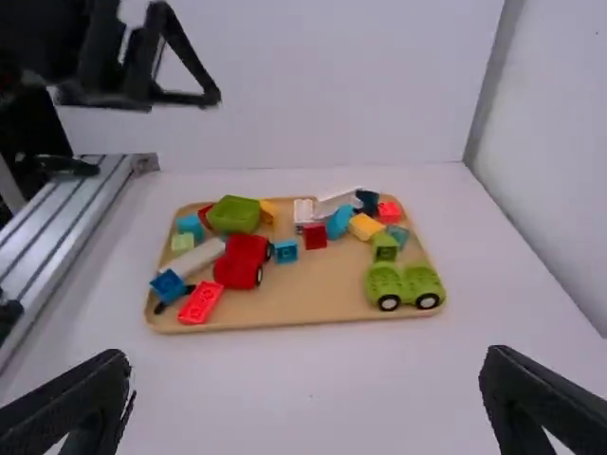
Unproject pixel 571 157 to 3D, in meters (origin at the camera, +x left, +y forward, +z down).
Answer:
(-0.370, 0.511, -0.103)

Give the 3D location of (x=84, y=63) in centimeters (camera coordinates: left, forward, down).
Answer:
(13.2, 22.0, -10.1)

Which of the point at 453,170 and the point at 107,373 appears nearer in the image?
the point at 107,373

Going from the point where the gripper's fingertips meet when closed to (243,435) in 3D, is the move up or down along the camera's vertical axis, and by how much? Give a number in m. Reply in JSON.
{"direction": "down", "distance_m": 0.158}

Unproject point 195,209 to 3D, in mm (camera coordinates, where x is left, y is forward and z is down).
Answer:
(187, 639, -40)

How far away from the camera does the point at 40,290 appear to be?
0.45 meters

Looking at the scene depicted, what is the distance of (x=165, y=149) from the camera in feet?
2.40

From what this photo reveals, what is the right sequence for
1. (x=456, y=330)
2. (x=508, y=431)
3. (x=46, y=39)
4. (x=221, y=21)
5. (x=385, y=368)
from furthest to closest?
(x=221, y=21), (x=456, y=330), (x=385, y=368), (x=46, y=39), (x=508, y=431)

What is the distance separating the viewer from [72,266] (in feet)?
1.70

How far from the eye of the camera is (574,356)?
41.5 centimetres

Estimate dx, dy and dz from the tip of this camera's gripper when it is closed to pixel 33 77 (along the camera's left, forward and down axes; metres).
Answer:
(0.175, 0.142, -0.134)

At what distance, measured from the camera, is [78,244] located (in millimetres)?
532

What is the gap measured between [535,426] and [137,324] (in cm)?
45.5

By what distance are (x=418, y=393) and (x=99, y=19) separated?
413 mm

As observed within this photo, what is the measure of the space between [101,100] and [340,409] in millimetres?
337

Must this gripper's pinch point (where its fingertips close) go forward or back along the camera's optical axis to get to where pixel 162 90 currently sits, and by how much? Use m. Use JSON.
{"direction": "forward", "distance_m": 0.151}

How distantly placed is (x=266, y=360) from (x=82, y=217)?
1.247 ft

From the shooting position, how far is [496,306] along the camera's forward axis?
1.552 feet

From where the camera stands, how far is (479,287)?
50.0 centimetres

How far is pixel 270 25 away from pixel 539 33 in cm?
42.2

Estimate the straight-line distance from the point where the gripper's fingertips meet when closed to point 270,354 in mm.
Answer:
342

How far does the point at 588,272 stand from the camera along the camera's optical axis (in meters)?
0.48

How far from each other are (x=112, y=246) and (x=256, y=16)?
0.43 m

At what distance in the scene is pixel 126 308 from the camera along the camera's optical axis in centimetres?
47.1

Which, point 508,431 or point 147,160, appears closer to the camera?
point 508,431

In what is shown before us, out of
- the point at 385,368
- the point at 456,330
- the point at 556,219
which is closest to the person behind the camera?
the point at 385,368

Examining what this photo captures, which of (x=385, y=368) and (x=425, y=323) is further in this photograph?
(x=425, y=323)
